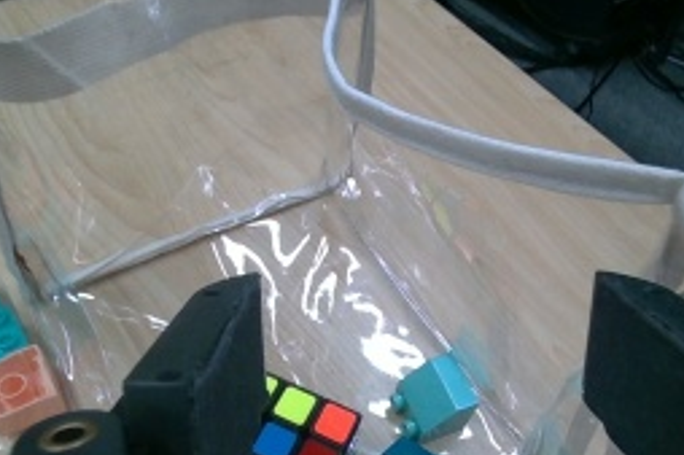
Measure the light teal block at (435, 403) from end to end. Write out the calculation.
Actual size: about 3.7 cm
Endpoints: (415, 370), (453, 433)
Size in the image = sqrt((453 - 415)^2 + (433 - 370)^2) = 74 px
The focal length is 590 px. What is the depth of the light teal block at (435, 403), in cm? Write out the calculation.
Distance = focal length * actual size / size in the image = 590 * 3.7 / 74 = 29.5 cm
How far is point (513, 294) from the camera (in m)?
0.37
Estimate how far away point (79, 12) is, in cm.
21.0
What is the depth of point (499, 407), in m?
0.32
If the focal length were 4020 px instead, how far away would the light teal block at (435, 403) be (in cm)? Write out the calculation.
Distance = focal length * actual size / size in the image = 4020 * 3.7 / 74 = 201.0 cm
